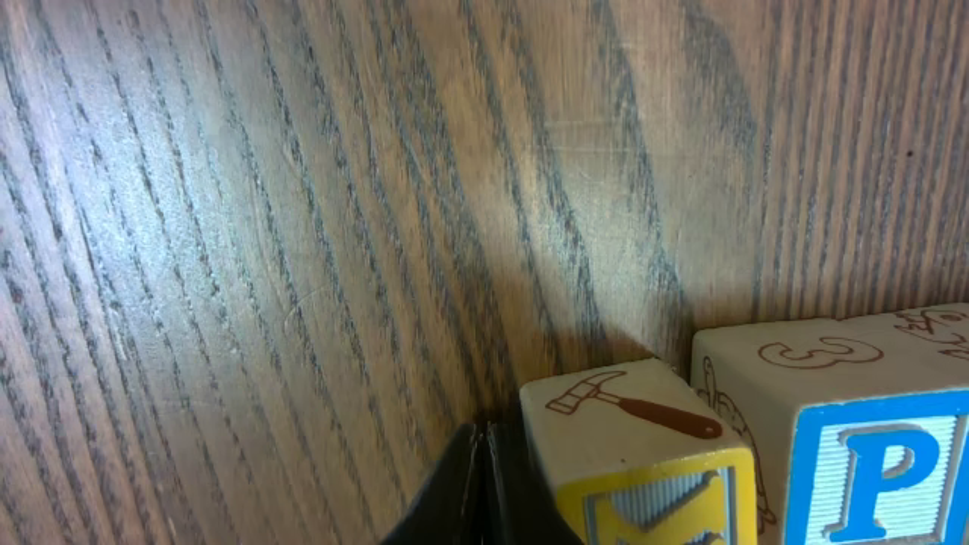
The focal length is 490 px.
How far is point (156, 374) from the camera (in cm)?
9.1
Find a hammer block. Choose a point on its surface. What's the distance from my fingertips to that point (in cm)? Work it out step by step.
Where the fingertips would meet: at (479, 450), depth ≈ 9.5 cm
Hammer block: at (644, 462), depth ≈ 7.0 cm
Ahead = object depth − fingertip depth = 7.0 − 9.5 = -2.5 cm
Right of the fingertips ≈ 2.4 cm
Down from the fingertips ≈ -0.7 cm
Total distance = √(ahead² + right² + down²) = √((-2.5)² + 2.4² + (-0.7)²) = 3.5 cm
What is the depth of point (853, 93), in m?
0.088
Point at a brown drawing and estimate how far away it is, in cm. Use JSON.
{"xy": [682, 421], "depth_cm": 7.7}
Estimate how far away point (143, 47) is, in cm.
7.8
